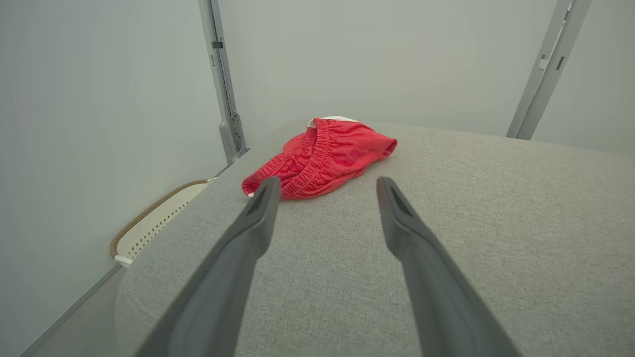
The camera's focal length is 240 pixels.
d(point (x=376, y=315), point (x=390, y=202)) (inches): 6.2
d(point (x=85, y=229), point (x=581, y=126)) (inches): 50.7
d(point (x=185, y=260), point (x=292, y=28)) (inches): 29.7
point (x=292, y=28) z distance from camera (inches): 30.1
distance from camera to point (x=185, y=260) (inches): 9.9
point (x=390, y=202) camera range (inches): 3.5
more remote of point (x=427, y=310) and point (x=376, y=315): point (x=376, y=315)
